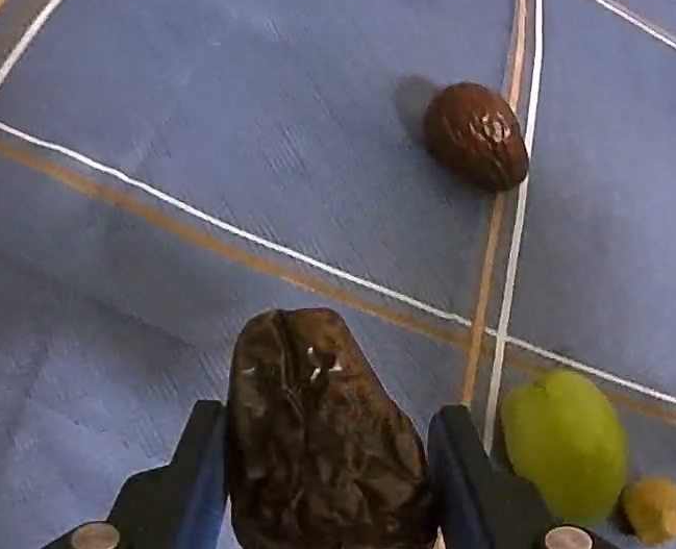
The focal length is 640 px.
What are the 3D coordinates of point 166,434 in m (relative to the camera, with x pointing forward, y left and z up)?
(0.171, 0.048, -0.045)

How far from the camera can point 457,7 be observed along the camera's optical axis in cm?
27.6

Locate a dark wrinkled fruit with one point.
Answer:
[326,455]

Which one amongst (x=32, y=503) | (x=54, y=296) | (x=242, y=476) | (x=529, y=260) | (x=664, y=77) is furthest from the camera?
(x=664, y=77)

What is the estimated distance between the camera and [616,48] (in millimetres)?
303

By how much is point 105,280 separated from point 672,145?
0.874 feet

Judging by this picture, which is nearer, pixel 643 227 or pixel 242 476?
pixel 242 476

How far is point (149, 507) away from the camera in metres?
0.083

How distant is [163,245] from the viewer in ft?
0.633

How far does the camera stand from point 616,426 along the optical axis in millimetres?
181

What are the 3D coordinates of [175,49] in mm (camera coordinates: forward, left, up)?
(222, 61, 84)

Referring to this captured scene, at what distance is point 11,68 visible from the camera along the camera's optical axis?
200 mm

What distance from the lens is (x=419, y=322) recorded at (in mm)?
209

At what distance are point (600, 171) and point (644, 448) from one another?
11.9 centimetres

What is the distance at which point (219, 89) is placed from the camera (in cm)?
22.1

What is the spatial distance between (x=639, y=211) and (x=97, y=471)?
236mm

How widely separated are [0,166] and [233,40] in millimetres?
101
